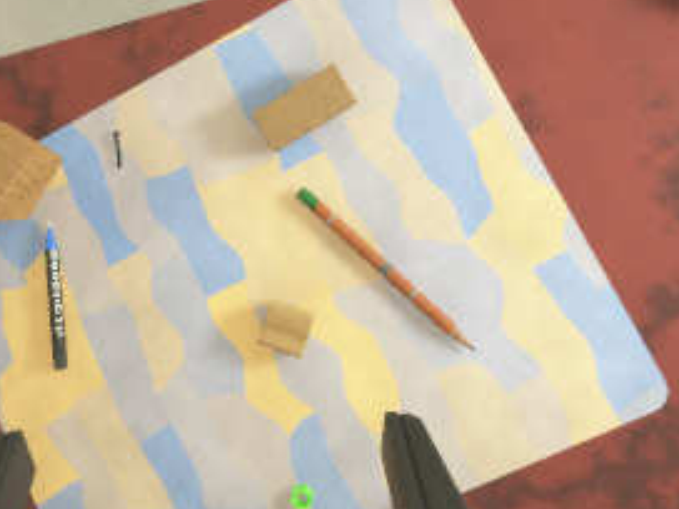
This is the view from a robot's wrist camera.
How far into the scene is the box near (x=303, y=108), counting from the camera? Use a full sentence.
Looking through the camera, the box near (x=303, y=108) is about 39 cm away.
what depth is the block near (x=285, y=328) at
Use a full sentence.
From the lens, the block near (x=285, y=328) is about 40 cm away.
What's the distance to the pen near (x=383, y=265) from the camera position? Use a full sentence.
The distance from the camera to the pen near (x=383, y=265) is 41 cm.
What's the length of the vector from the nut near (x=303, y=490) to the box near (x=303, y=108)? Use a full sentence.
The box near (x=303, y=108) lies at a distance from the nut near (x=303, y=490) of about 25 cm.
